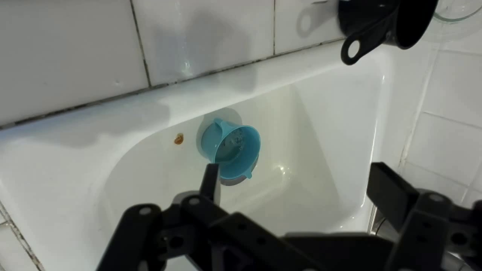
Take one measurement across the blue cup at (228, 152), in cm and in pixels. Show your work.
Actual size ≈ 10.6 cm
Edge pixels: (198, 145), (257, 160)
Apparent size = √((257 - 198)² + (160 - 145)²) = 61 px
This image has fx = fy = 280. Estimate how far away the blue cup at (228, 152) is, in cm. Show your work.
Distance from the camera = focal length × actual size / apparent size = 280 × 10.6 / 61 = 48.7 cm
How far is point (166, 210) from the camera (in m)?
0.117
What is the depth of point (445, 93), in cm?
47.6
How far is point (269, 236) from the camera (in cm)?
8.7
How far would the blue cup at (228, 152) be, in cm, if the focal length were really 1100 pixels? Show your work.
Distance from the camera = focal length × actual size / apparent size = 1100 × 10.6 / 61 = 191.1 cm
